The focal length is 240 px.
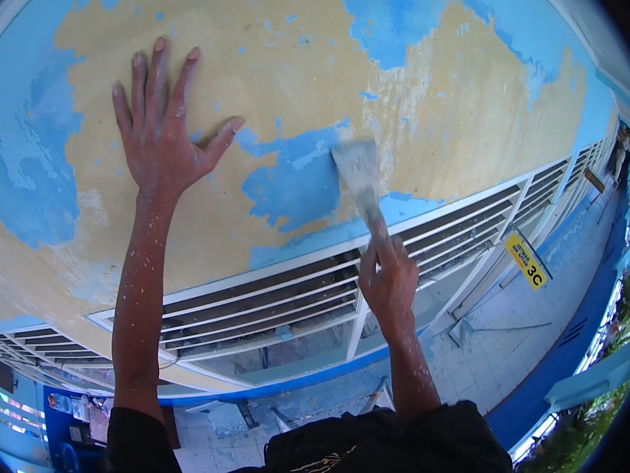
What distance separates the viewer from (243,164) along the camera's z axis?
0.30 m

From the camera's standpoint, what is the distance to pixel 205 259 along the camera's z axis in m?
0.40

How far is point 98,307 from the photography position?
393 millimetres

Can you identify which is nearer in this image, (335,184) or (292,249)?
(335,184)

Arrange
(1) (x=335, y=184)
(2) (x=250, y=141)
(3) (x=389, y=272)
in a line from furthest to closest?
(1) (x=335, y=184) → (3) (x=389, y=272) → (2) (x=250, y=141)

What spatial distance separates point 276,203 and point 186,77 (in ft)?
0.74

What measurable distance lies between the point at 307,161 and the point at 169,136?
0.18 m

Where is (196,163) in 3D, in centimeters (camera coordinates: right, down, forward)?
(-13.0, -8.1, 23.6)

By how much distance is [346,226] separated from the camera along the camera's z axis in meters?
0.46

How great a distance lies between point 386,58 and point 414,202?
308mm

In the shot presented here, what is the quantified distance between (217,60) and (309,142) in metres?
0.16

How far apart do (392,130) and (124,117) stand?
1.175 ft

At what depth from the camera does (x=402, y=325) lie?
0.32 metres

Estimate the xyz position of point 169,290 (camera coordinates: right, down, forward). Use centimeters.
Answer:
(-30.4, 11.7, 43.4)

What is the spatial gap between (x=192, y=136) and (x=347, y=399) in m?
3.23

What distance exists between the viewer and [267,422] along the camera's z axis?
7.961ft

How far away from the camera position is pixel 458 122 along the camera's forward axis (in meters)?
0.35

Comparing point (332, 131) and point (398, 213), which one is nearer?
point (332, 131)

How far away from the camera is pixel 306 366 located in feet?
5.48

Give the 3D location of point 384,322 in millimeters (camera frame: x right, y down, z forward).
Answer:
(104, 126, 329)

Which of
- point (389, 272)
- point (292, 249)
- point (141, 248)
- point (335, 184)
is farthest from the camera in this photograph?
point (292, 249)

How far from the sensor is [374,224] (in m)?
0.32
